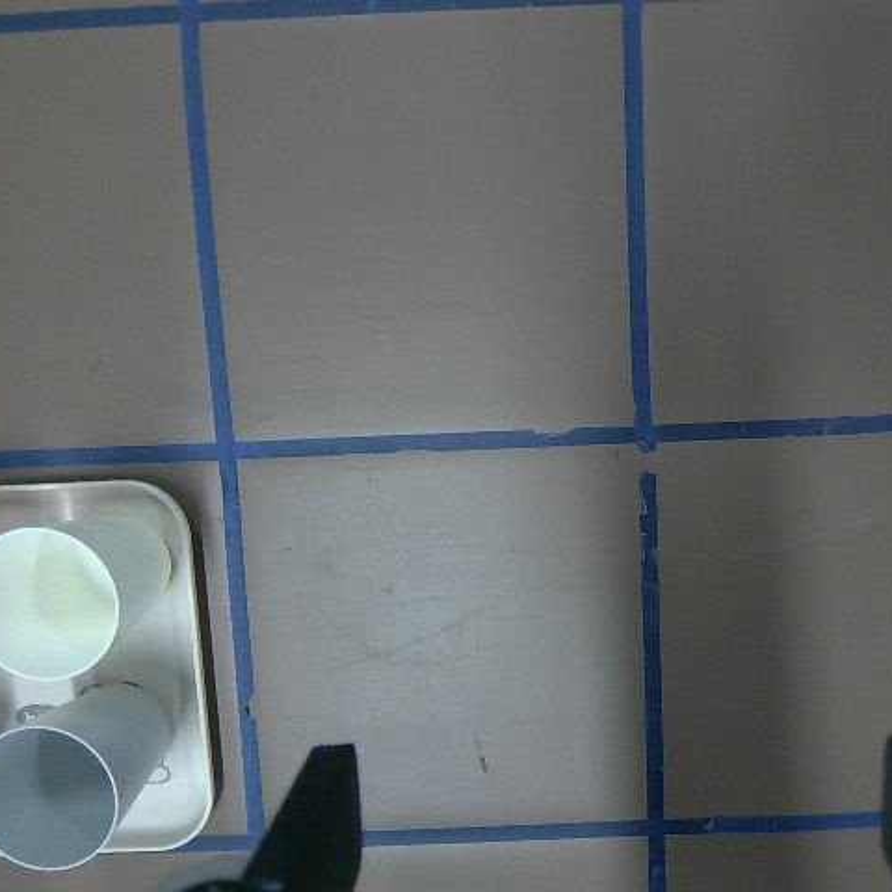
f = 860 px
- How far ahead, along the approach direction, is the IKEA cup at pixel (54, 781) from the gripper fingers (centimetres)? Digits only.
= 28.4
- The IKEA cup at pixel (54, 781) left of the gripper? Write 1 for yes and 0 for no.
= 1
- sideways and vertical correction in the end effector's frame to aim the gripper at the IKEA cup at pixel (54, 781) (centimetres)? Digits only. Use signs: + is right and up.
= [-27.7, -15.1]
